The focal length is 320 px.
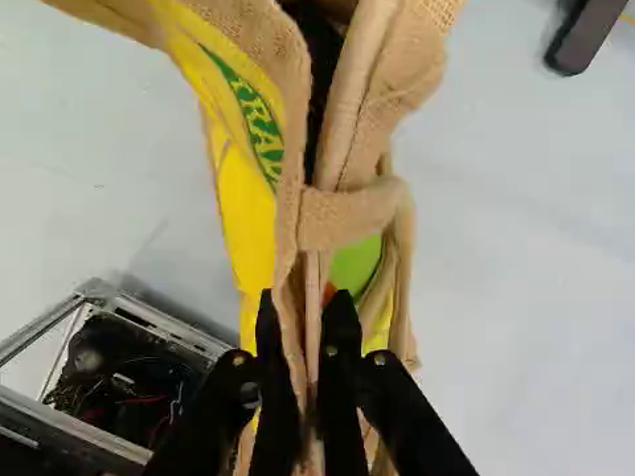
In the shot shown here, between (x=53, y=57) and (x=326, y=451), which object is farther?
(x=53, y=57)

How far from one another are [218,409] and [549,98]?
740mm

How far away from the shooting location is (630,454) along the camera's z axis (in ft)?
2.880

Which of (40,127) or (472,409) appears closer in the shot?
(40,127)

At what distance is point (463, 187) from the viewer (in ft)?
2.062

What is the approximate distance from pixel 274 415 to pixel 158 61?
61.6 centimetres

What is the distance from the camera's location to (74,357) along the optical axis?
0.530m

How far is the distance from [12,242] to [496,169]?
95.7cm

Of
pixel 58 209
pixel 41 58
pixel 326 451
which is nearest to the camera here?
pixel 326 451

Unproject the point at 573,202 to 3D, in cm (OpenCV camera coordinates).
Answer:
(51.6, -7.1, 65.3)

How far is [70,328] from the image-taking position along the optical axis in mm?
571

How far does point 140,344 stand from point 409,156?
0.594m

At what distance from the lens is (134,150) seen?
1.859 feet

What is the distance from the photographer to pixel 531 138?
609 millimetres

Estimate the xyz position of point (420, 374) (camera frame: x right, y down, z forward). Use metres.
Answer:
(0.236, 0.317, 0.755)

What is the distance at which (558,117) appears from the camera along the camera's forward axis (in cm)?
60.1

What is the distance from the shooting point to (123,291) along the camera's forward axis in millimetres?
589

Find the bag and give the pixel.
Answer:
(242, 181)
